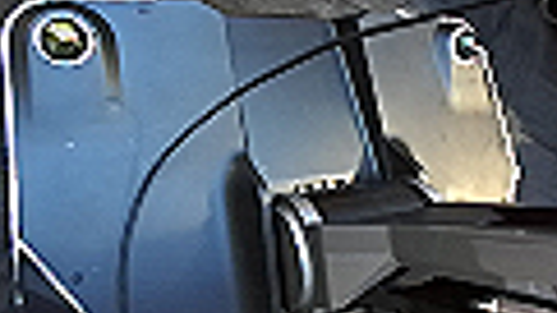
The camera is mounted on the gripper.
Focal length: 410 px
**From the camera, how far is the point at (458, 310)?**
27.3 cm

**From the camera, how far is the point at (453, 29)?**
62.7 cm

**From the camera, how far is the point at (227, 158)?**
45.8 cm

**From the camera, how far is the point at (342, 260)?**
34.0 cm

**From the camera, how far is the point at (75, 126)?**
40.7 cm

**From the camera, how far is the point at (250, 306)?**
41.7 cm

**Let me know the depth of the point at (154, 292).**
39.9 cm

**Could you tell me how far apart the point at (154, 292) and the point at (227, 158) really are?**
15.7 cm

